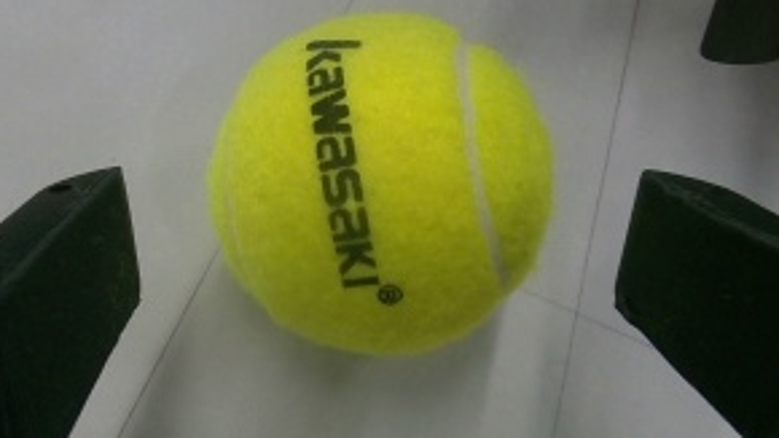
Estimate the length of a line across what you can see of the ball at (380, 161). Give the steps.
Physical size ≈ 5.9 cm
Endpoints: (380, 14), (380, 353)
Size in pixels = 353 − 14 = 339 px
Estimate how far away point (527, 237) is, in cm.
10.0
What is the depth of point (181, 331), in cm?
13.2
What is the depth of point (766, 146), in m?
0.20
